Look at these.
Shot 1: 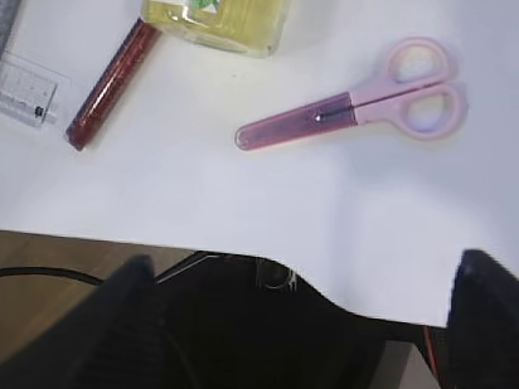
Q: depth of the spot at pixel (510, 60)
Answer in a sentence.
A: The distance between the lens and the spot at pixel (510, 60) is 11.9 inches.
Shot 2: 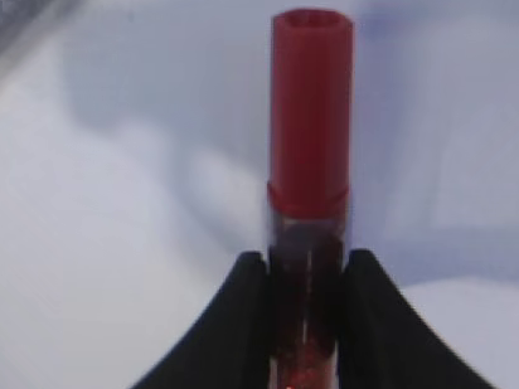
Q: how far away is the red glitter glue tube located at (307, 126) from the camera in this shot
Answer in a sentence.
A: The z-distance from the camera to the red glitter glue tube located at (307, 126) is 3.7 inches.
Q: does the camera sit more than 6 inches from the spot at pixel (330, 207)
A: No.
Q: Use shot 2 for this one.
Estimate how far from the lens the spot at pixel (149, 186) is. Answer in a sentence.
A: The photo places the spot at pixel (149, 186) at a depth of 5.3 inches.
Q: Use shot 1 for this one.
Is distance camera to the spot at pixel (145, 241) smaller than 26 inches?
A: Yes.
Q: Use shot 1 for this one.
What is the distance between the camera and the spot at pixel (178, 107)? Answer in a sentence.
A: Looking through the camera, the spot at pixel (178, 107) is about 14.3 inches away.
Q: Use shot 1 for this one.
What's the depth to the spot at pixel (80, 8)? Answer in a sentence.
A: The camera sees the spot at pixel (80, 8) at a depth of 15.0 inches.
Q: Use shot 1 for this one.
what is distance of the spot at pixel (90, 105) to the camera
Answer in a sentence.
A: Measured from the camera, the spot at pixel (90, 105) is 14.5 inches away.
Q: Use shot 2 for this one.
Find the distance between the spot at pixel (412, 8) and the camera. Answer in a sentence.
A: The distance between the lens and the spot at pixel (412, 8) is 4.1 inches.
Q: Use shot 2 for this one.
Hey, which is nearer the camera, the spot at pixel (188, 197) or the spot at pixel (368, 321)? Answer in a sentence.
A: Of the spot at pixel (368, 321) and the spot at pixel (188, 197), the one nearer the lens is the spot at pixel (368, 321).
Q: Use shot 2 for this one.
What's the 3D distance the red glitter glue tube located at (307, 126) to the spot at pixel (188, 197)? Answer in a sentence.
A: The direct distance between the red glitter glue tube located at (307, 126) and the spot at pixel (188, 197) works out to 1.9 inches.
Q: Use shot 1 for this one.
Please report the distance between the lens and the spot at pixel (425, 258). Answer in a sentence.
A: The distance between the lens and the spot at pixel (425, 258) is 12.6 inches.
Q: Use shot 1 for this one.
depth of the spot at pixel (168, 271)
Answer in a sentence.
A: Looking through the camera, the spot at pixel (168, 271) is about 44.7 inches away.
